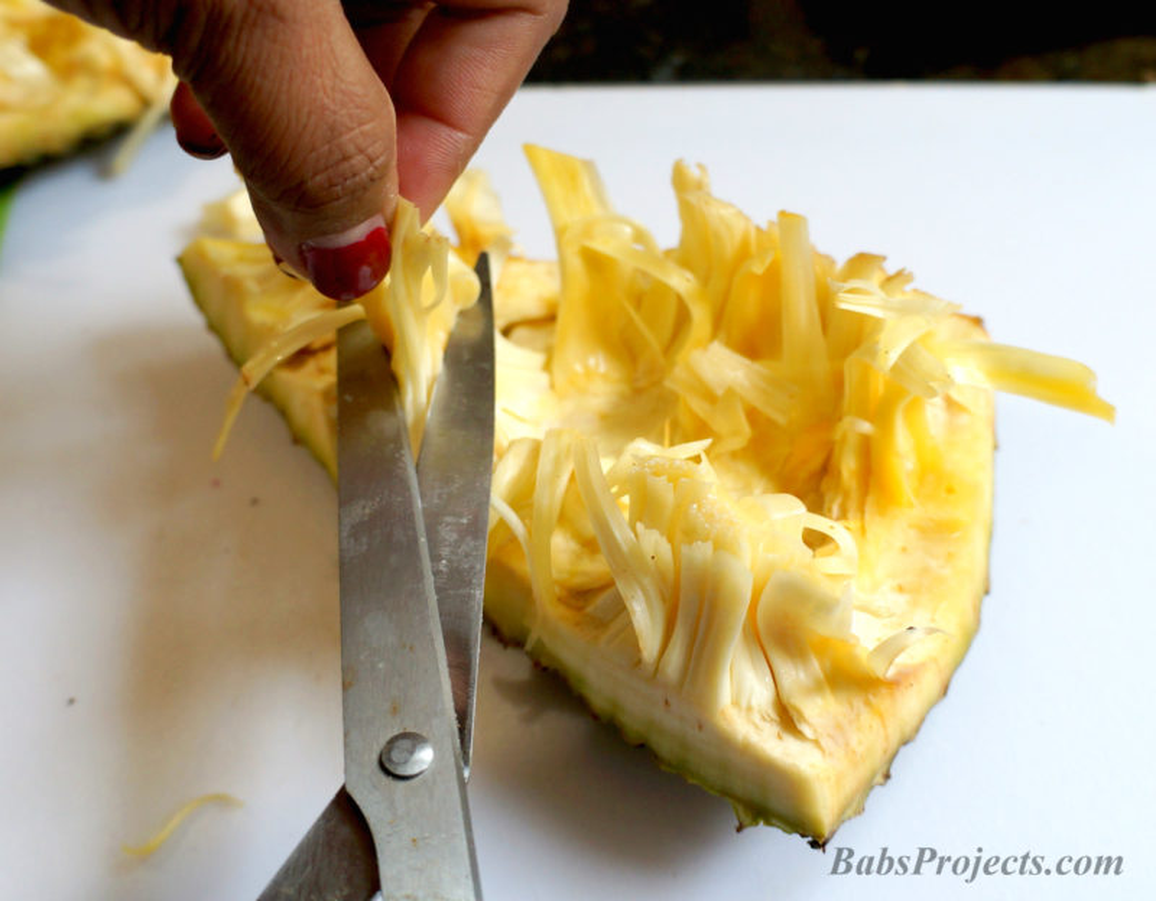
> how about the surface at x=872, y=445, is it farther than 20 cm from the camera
Yep.
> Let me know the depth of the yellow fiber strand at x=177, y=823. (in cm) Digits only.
29.2
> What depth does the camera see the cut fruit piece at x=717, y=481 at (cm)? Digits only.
28.3
